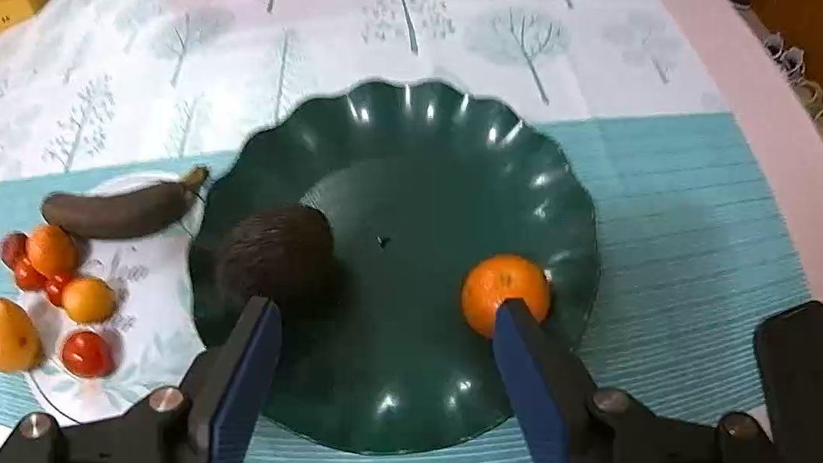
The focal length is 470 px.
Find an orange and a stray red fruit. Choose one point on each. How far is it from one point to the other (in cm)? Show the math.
Orange: at (501, 278), depth: about 22.7 cm
Stray red fruit: at (83, 354), depth: about 23.7 cm
Offset in the image plane: about 25.5 cm
Depth offset = 23.7 - 22.7 = 1.0 cm
Straight-line distance = sqrt(offset in the image plane^2 + depth offset^2) = sqrt(25.5^2 + 1.0^2) = 25.5 cm
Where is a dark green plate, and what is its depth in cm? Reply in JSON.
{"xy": [424, 178], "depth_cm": 30.5}
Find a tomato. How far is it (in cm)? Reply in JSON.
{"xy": [58, 285], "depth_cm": 26.6}
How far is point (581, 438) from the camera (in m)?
0.069
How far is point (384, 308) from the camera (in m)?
0.259
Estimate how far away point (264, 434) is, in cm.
22.8
